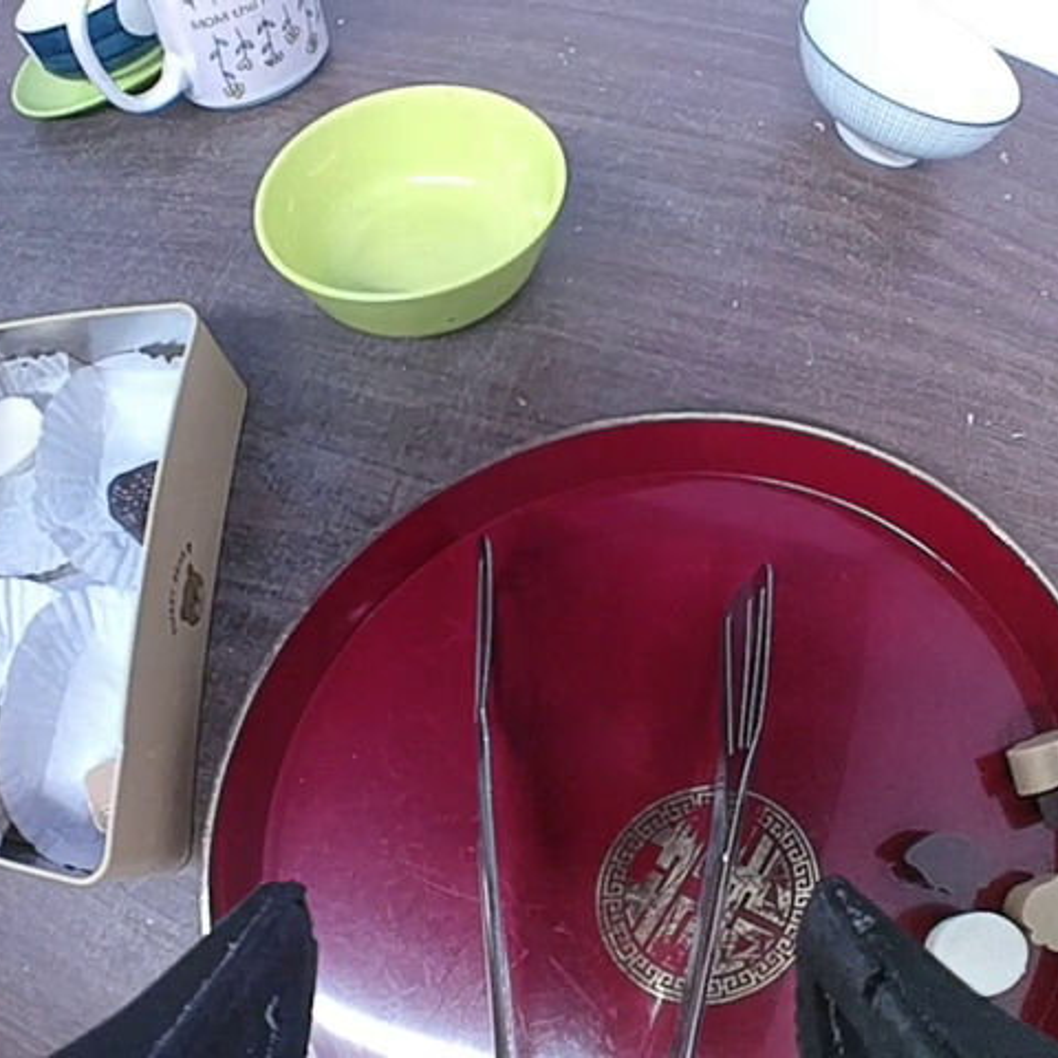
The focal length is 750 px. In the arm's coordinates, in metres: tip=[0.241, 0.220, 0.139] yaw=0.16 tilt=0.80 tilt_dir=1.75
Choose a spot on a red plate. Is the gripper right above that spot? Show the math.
Red plate: at (929, 649)
Where the gripper would land: (562, 863)
Error right in the image ≈ 0.126 m
Error up in the image ≈ 0.062 m
Image right, in the arm's axes = (cos(yaw), sin(yaw)) = (cos(0.16), sin(0.16)) = (0.987, 0.159)
Image up, in the arm's axes = (-sin(yaw), cos(yaw)) = (-0.159, 0.987)
Move = error right * image right + error up * image up = 0.126 * (0.987, 0.159) + 0.062 * (-0.159, 0.987) = (0.115, 0.081) m
Goal = tip + move = (0.241, 0.220) + (0.115, 0.081) = (0.356, 0.301) m
Length of the move = sqrt(0.115^2 + 0.081^2) = 0.141 m
Lined up (within 0.02 m)? 0.141 >= 0.02, so no
